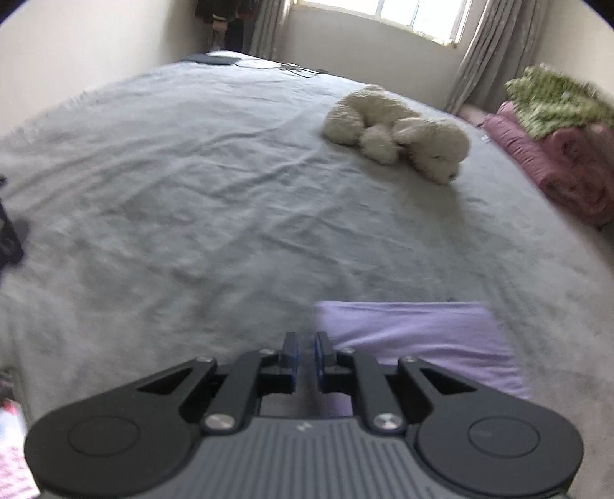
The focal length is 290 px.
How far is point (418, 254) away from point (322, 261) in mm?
116

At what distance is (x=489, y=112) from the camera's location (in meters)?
1.735

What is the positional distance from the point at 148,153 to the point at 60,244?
194 mm

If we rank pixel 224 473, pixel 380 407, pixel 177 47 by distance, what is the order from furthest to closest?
pixel 177 47
pixel 380 407
pixel 224 473

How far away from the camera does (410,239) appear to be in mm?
315

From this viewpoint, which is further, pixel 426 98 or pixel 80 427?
pixel 426 98

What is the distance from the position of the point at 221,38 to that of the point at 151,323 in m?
2.490

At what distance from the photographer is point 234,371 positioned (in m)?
0.086

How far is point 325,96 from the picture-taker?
0.753 m

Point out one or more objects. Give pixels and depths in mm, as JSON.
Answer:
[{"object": "grey bed", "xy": [192, 192], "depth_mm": 293}]

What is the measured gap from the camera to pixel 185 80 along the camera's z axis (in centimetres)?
70.8

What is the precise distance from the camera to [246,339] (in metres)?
0.189

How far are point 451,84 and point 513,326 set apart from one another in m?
2.345

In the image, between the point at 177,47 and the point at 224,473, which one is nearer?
the point at 224,473

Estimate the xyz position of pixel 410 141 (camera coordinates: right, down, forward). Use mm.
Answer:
(179, -217, 425)

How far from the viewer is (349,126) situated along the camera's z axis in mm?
459

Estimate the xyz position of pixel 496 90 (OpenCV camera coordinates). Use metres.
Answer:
(1.571, -1.465, 1.587)

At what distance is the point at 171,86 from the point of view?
63.5 centimetres
